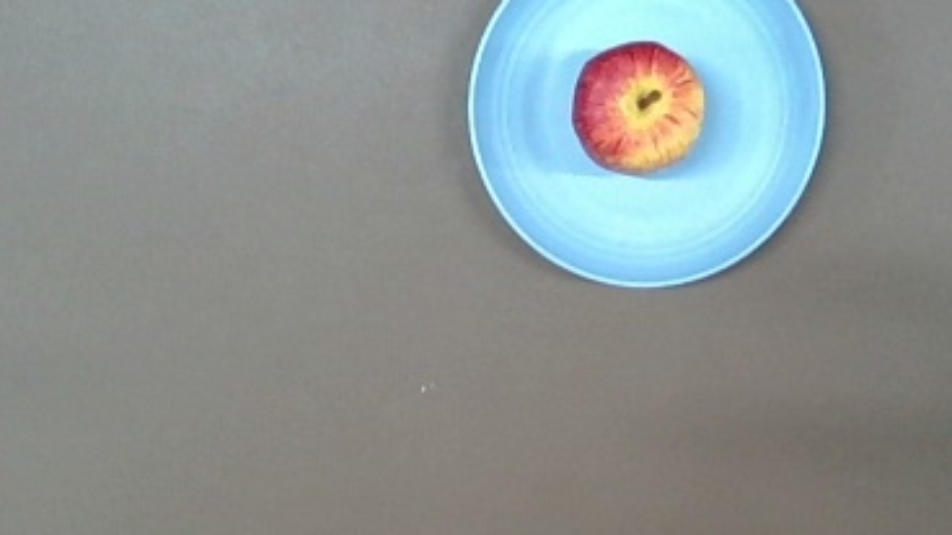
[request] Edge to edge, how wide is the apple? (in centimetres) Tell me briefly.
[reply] The apple is approximately 6.6 centimeters in width.
